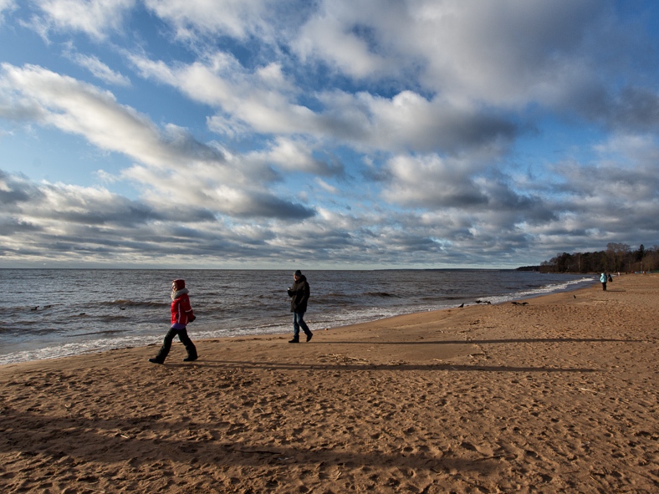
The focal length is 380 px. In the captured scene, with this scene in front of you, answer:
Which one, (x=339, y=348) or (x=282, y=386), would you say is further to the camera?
(x=339, y=348)

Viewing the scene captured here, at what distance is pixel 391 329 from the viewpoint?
15129 millimetres

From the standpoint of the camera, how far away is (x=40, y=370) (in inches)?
361

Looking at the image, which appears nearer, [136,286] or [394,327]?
[394,327]

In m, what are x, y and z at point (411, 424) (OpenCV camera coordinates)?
(1.23, 2.62, 5.45)

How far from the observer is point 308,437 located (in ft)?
16.9

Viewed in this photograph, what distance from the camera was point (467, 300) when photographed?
34.1 m

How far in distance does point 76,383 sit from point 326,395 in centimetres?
513

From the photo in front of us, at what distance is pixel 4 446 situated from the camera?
206 inches

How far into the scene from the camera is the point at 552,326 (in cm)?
1435

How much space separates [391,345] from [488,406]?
569 cm

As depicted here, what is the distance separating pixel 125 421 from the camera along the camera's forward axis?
5931 mm

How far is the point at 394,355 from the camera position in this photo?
402 inches

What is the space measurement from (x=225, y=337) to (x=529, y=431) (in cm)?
1252

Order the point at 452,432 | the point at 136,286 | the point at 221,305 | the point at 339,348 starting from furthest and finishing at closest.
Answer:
the point at 136,286 > the point at 221,305 > the point at 339,348 > the point at 452,432

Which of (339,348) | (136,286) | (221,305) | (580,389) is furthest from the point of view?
(136,286)

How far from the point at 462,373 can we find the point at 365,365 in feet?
7.43

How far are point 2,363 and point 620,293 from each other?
40658mm

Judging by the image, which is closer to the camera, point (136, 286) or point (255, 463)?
point (255, 463)

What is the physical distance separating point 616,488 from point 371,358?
21.4ft

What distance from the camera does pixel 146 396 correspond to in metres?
7.12

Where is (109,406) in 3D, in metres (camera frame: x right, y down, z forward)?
(-3.60, 2.67, 6.63)

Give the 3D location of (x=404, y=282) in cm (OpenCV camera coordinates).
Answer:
(1514, 736, 7438)
